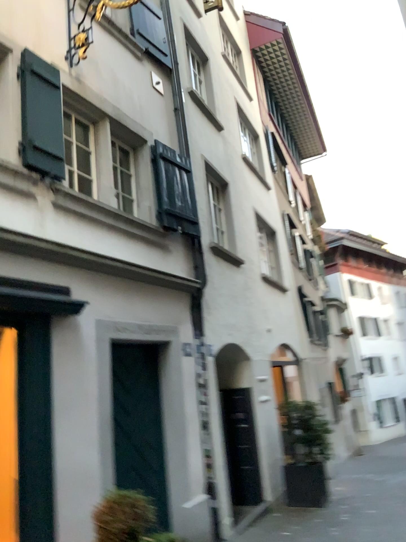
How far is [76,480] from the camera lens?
360 cm

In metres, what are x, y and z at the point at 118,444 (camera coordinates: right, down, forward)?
(-0.74, 1.58, 4.02)

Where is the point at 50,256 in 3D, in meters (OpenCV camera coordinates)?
(-1.28, -0.08, 3.83)

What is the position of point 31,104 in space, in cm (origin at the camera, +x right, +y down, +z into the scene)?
(-149, -141, 397)

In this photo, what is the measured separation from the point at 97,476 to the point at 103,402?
0.60 metres

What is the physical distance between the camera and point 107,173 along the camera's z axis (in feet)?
16.4

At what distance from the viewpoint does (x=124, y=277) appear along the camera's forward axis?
184 inches

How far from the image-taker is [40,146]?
3910mm

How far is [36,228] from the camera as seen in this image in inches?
147

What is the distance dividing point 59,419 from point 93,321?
89 centimetres

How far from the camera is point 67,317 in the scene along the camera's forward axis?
385cm

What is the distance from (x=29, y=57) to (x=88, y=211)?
1.46m

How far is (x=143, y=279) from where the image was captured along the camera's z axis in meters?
4.94

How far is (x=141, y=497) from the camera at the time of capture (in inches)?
131

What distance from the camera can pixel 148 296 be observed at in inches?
195
